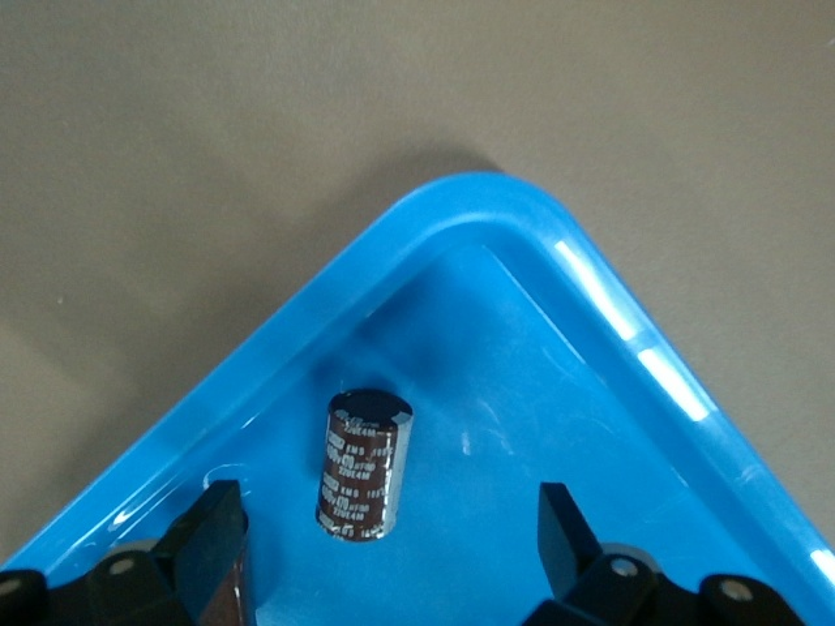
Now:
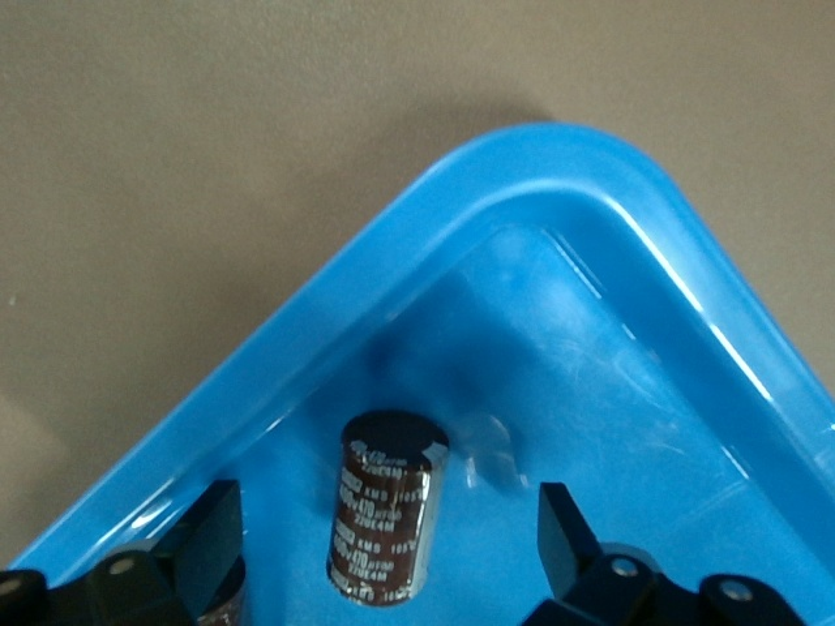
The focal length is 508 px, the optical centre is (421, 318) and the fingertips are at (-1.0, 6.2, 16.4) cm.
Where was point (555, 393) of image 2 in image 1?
[498, 375]
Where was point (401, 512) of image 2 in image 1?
[375, 464]
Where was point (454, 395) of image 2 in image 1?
[417, 377]
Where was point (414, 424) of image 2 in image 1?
[385, 398]
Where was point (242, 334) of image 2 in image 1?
[247, 328]
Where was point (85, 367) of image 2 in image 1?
[119, 354]
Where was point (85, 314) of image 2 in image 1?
[119, 311]
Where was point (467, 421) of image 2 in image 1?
[428, 397]
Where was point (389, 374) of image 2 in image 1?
[365, 360]
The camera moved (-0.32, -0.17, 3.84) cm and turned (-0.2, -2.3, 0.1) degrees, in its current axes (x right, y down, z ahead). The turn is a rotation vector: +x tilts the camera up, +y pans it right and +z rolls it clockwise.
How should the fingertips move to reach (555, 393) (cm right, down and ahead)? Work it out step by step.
In image 1: (498, 375)
Lens distortion: small
Corrected for the turn = (498, 375) rotated by (0.2, 2.3, -0.1) degrees = (519, 373)
Shift in x = 519 - 555 = -36 px
Pixels from centre = 519 - 421 = 98 px
Depth = (focal length * move right - pixels from centre * move ahead) / shift = (508 * (-0.32) - 98 * 3.84) / (-36) = (-162.56 - 376.32) / (-36) = -538.88 / (-36) = 15.0 cm
Right of the camera = (x - centre x) * depth / focal length = (555 - 421) * 15.0 / 508 = 4.0 cm
Down from the camera = (y - centre y) * depth / focal length = (393 - 318) * 15.0 / 508 = 2.2 cm
From the fingertips = (right, down, depth) - fingertips = (4.0, 2.2, 15.0) - (-1.0, 6.2, 16.4) = (5.0, -4.0, -1.4) cm
Between the fingers? no
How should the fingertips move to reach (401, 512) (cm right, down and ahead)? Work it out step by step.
In image 1: (375, 464)
Lens distortion: small
Corrected for the turn = (375, 464) rotated by (0.2, 2.3, -0.1) degrees = (396, 462)
Shift in y = 462 - 512 = -50 px
Pixels from centre = 462 - 318 = 144 px
Depth = (focal length * move down - pixels from centre * move ahead) / shift = (508 * (-0.17) - 144 * 3.84) / (-50) = (-86.36 - 552.96) / (-50) = -639.32 / (-50) = 12.8 cm
Right of the camera = (x - centre x) * depth / focal length = (401 - 421) * 12.8 / 508 = -0.5 cm
Down from the camera = (y - centre y) * depth / focal length = (512 - 318) * 12.8 / 508 = 4.9 cm
From the fingertips = (right, down, depth) - fingertips = (-0.5, 4.9, 12.8) - (-1.0, 6.2, 16.4) = (0.5, -1.3, -3.6) cm
Between the fingers? maybe
